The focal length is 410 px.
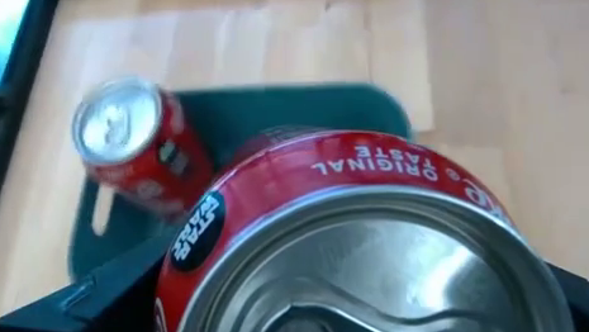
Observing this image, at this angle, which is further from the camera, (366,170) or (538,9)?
(538,9)

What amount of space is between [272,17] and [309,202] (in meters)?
0.36

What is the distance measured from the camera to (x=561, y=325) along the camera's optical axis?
65 mm

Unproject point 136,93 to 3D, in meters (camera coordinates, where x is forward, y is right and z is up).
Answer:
(0.230, -0.091, 0.042)

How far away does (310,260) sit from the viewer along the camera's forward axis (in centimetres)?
6.3

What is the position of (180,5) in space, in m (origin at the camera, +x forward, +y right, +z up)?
(0.418, -0.118, 0.165)

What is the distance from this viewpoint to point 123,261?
0.08 meters

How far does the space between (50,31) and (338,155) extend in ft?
1.57

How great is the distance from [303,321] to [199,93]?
229 millimetres

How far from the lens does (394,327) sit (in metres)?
0.06

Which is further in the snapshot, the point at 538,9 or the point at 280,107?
the point at 538,9

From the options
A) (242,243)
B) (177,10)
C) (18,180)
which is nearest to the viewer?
(242,243)

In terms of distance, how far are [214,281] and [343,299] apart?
0.02 meters

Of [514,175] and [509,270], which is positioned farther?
[514,175]

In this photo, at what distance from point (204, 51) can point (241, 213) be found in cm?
35.3

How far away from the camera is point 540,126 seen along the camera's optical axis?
311 millimetres

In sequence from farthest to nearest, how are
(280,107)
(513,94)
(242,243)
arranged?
(513,94), (280,107), (242,243)

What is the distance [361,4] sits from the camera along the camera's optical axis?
0.38 metres

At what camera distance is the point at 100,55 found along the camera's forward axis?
40.8cm

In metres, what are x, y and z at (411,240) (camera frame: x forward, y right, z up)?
(0.064, 0.018, -0.011)

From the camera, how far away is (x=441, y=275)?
6.5 cm

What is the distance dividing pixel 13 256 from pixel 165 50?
23.3 cm

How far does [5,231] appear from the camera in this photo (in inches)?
13.56
